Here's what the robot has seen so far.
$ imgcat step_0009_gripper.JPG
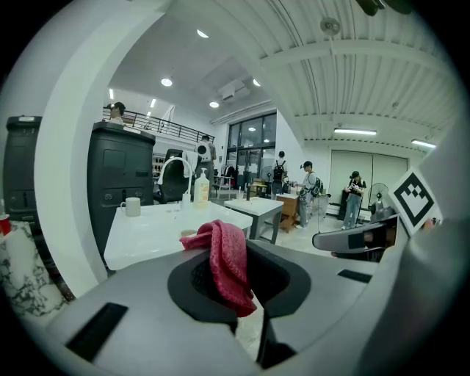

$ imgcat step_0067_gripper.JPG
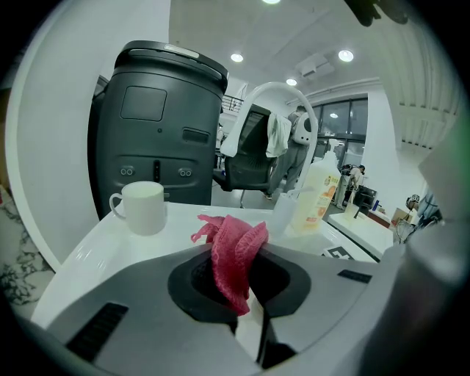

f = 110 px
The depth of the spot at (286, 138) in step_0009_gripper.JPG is 4.57 m.
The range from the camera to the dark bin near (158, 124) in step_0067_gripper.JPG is 0.33 m.
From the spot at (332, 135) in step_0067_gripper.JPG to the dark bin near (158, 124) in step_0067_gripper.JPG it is 6.27 m.
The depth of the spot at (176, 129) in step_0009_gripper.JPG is 5.31 m.
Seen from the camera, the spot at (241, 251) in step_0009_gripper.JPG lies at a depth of 0.09 m.
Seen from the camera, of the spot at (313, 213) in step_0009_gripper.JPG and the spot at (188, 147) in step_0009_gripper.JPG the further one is the spot at (188, 147) in step_0009_gripper.JPG.
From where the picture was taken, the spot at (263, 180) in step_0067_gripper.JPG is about 0.97 m away.
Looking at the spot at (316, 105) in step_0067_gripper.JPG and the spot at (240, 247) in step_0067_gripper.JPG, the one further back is the spot at (316, 105) in step_0067_gripper.JPG.
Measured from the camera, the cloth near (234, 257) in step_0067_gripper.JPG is 0.08 m away.
